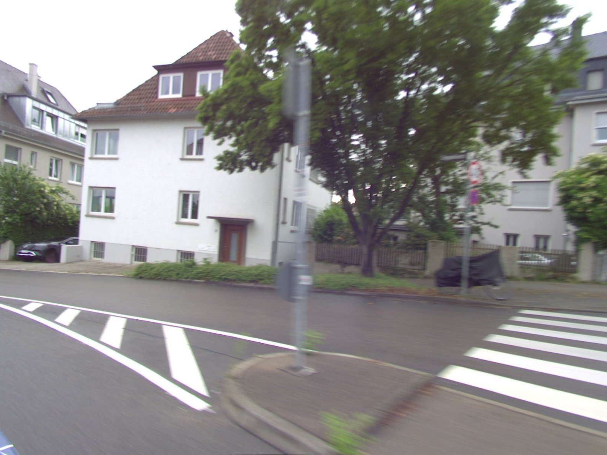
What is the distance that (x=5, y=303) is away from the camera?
7636 mm

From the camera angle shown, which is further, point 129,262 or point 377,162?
point 129,262

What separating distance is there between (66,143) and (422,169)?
26629 mm

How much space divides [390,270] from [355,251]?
1558 millimetres

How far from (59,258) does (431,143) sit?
19.0 metres

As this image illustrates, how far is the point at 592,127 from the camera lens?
63.1 ft

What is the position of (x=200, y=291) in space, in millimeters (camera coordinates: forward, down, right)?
(13208, 2203, -3649)

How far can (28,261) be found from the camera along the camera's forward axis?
1944 cm

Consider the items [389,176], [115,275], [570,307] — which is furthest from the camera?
[115,275]

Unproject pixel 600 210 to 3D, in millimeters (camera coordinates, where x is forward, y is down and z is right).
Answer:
(14094, -575, 10353)

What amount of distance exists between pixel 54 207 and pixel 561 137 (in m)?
24.0

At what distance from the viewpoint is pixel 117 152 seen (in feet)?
69.1

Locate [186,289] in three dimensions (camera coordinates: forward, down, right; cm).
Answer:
(1112, 180, -352)

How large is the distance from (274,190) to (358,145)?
250 inches

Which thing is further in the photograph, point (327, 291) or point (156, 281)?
point (156, 281)

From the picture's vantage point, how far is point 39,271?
625 inches

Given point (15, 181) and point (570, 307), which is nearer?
point (570, 307)

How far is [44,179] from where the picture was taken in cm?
2458

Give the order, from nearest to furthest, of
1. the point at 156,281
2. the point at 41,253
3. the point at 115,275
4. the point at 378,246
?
1. the point at 378,246
2. the point at 156,281
3. the point at 115,275
4. the point at 41,253

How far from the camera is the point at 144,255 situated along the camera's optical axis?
1839 centimetres

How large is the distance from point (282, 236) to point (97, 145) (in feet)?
37.8

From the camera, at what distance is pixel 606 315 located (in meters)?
7.64

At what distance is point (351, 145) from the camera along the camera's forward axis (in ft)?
34.5
